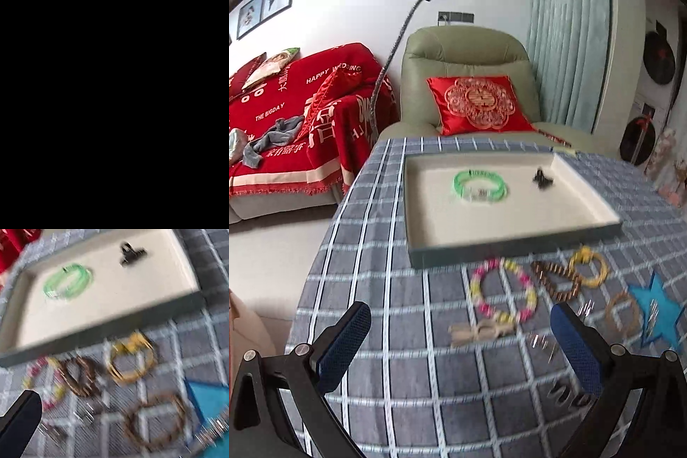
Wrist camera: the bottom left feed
Relative to the camera, the small black clip at pixel x=131, y=254 is deeper than the silver hairpin at pixel x=217, y=426 by fifteen centimetres.
Given the point at x=140, y=443 and the point at x=86, y=229, the farther one from the lens is the point at x=86, y=229.
The point at x=218, y=331 sits twenty-two centimetres from the camera.
The point at x=218, y=331 lies at a distance from the small black clip at pixel x=131, y=254 of about eighteen centimetres.
The point at x=120, y=394 is at a depth of twenty-three centimetres.
